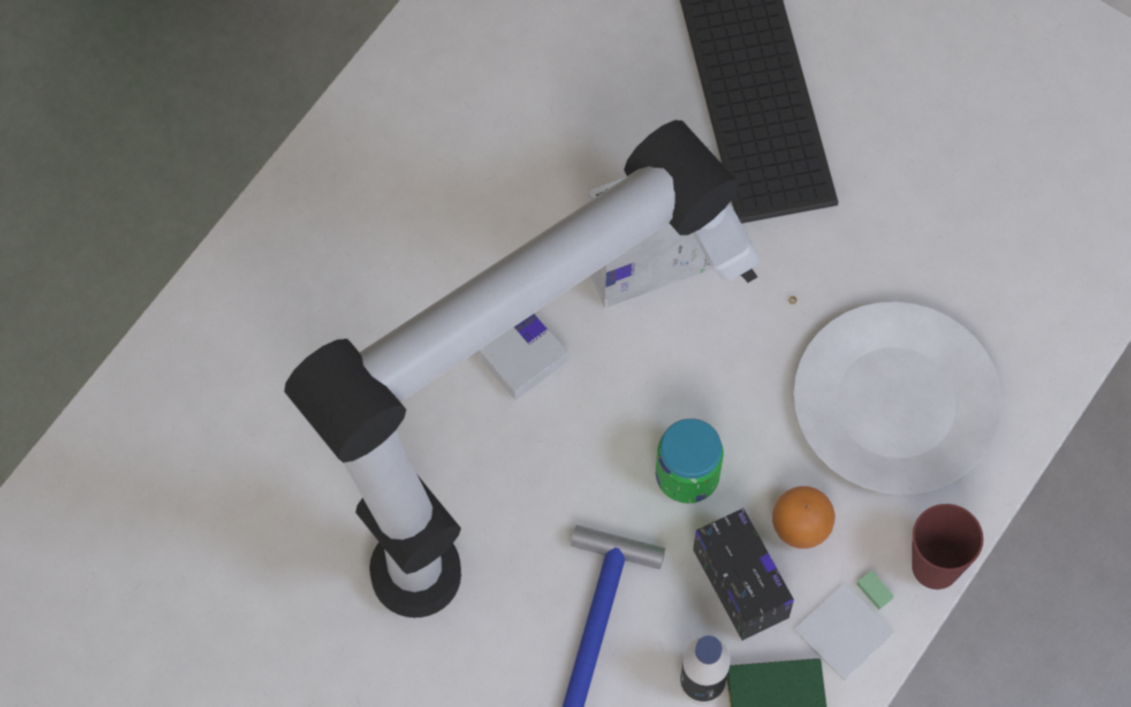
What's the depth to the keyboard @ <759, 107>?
3.47 m
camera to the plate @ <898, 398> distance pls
3.33 m
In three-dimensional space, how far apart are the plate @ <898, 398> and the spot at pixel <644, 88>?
0.53 m
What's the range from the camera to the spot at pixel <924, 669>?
3.96 m
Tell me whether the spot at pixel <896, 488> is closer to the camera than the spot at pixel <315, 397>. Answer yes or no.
No
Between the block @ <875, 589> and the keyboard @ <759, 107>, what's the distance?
0.65 m
